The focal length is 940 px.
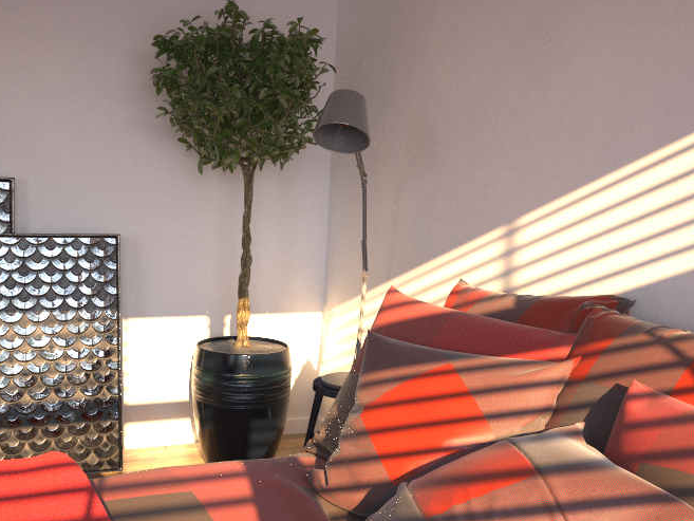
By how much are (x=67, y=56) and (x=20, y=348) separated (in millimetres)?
1256

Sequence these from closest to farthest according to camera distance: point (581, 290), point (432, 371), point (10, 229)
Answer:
point (432, 371) → point (581, 290) → point (10, 229)

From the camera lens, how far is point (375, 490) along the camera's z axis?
2265 mm

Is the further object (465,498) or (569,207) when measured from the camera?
(569,207)

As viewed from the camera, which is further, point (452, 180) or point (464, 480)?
point (452, 180)

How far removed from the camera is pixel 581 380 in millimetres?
2367

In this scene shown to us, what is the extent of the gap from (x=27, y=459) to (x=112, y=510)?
18.4 inches

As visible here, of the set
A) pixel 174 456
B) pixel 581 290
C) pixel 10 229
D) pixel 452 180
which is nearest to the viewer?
pixel 581 290

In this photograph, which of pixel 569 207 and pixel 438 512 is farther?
pixel 569 207

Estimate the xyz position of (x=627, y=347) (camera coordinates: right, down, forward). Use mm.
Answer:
(701, 216, 2341)

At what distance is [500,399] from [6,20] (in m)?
2.73

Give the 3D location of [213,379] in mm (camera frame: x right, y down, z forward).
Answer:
(-564, 506, 3948)

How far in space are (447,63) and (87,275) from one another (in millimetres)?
1738

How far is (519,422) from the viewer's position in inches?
89.9

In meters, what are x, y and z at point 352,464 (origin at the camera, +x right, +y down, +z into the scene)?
(0.01, 0.51, 2.34)

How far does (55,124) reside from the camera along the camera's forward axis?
158 inches

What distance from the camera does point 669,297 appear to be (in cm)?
263

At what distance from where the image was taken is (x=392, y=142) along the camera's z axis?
4.05m

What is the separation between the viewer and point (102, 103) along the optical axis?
410cm

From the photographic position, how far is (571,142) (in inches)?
118

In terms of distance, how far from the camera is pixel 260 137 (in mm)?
3899

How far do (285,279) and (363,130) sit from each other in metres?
1.64

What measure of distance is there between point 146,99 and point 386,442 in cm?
240
